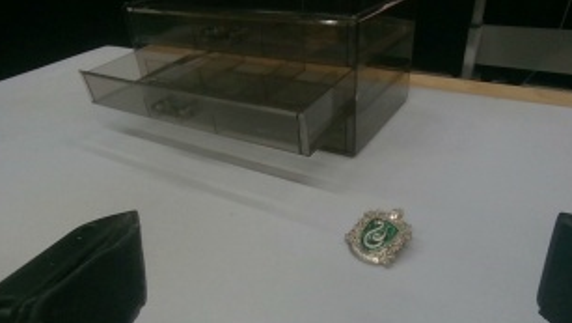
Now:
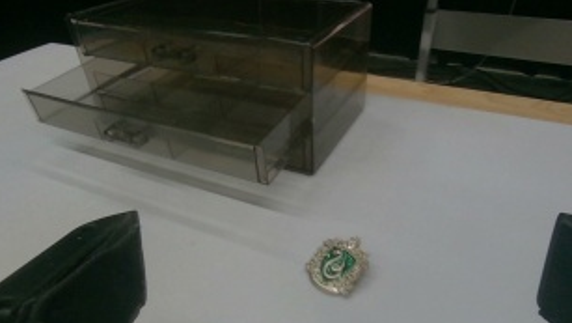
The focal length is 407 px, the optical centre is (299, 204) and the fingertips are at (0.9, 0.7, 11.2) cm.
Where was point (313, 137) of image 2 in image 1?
[356, 116]
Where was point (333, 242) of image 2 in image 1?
[375, 212]
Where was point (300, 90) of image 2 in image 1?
[345, 66]
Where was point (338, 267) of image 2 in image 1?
[379, 237]
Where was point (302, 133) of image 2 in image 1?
[345, 112]
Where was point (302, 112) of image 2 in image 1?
[346, 91]
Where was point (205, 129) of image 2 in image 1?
[249, 101]
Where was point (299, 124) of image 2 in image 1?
[341, 104]
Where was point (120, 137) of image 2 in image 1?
[166, 111]
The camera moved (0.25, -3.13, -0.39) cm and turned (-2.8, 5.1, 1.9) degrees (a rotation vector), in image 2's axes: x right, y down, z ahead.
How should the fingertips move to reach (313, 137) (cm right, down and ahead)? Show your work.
Same point in image 1: (356, 116)
Lens distortion: small
Corrected for the turn = (356, 116) rotated by (2.8, -5.1, -1.9) degrees = (317, 94)
Disparity in y = 94 - 137 = -43 px
Pixels from centre = 94 - 204 = -110 px
Depth = (focal length × move down - pixels from centre × move ahead) / disparity = (407 × (-3.13) - (-110) × (-0.39)) / (-43) = (-1273.91 - 42.9) / (-43) = -1316.81 / (-43) = 30.6 cm
Right of the camera = (x - centre x) × depth / focal length = (313 - 299) × 30.6 / 407 = 1.1 cm
Down from the camera = (y - centre y) × depth / focal length = (137 - 204) × 30.6 / 407 = -5.0 cm
Offset = (right, down, depth) - fingertips = (1.1, -5.0, 30.6) - (0.9, 0.7, 11.2) = (0.2, -5.7, 19.4) cm
Would the fingertips close on that exact spot? no
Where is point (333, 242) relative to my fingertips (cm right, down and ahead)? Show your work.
Same point in image 1: (375, 212)
Lens distortion: small
Corrected for the turn = (375, 212) rotated by (2.8, -5.1, -1.9) degrees = (338, 190)
Disparity in y = 190 - 242 = -52 px
Pixels from centre = 190 - 204 = -14 px
Depth = (focal length × move down - pixels from centre × move ahead) / disparity = (407 × (-3.13) - (-14) × (-0.39)) / (-52) = (-1273.91 - 5.46) / (-52) = -1279.37 / (-52) = 24.6 cm
Right of the camera = (x - centre x) × depth / focal length = (333 - 299) × 24.6 / 407 = 2.1 cm
Down from the camera = (y - centre y) × depth / focal length = (242 - 204) × 24.6 / 407 = 2.3 cm
Offset = (right, down, depth) - fingertips = (2.1, 2.3, 24.6) - (0.9, 0.7, 11.2) = (1.2, 1.6, 13.4) cm
Would the fingertips close on that exact spot? no
